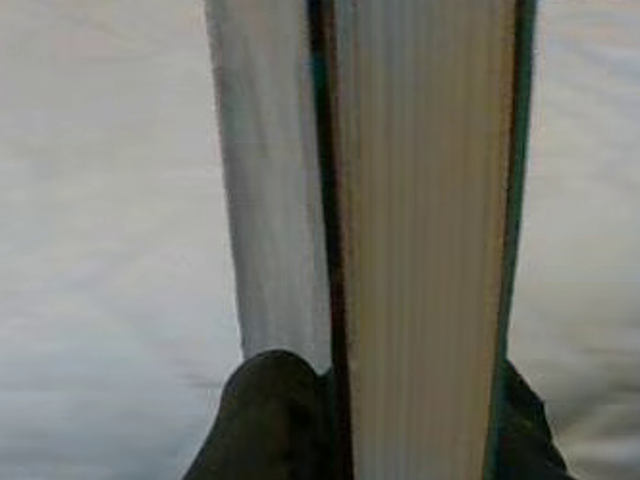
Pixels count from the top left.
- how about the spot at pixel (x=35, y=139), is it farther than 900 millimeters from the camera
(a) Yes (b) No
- b
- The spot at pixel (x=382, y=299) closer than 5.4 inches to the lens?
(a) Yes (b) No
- a
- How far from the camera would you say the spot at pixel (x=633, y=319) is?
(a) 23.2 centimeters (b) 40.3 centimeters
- b
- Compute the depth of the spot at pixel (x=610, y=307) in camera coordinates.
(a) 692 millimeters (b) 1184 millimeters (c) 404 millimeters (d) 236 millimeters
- c
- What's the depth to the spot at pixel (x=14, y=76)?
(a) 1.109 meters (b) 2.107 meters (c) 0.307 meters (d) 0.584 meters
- d
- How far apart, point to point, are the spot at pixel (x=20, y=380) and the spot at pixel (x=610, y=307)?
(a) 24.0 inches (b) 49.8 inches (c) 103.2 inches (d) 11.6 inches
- d
